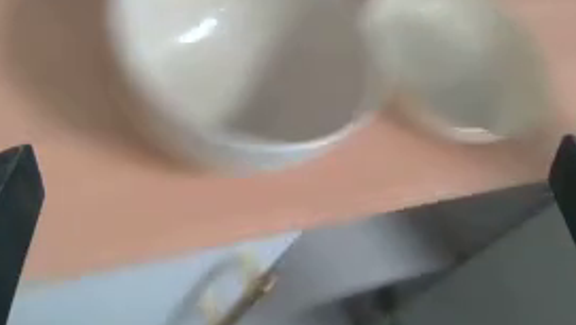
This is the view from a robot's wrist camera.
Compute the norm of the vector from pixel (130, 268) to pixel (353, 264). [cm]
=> about 46.4 cm
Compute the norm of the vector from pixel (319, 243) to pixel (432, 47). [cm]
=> about 33.2 cm
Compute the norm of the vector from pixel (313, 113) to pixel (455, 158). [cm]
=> about 11.4 cm
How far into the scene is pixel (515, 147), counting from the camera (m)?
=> about 0.484 m
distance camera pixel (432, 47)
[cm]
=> about 50.0 cm
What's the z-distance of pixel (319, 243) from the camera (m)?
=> about 0.777 m
